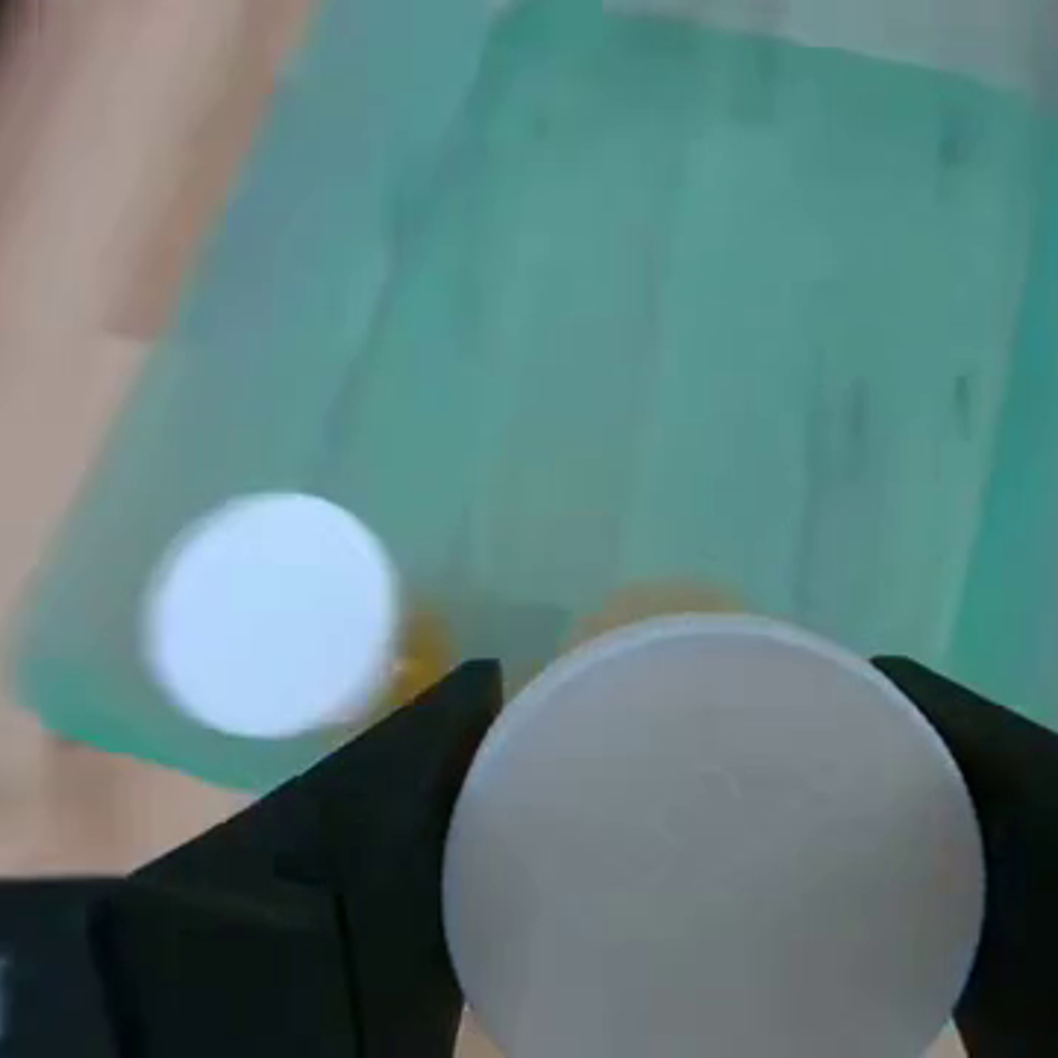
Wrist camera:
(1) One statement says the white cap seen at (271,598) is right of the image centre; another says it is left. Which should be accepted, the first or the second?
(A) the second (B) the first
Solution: A
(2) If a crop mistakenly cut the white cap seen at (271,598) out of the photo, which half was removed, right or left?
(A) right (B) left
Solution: B
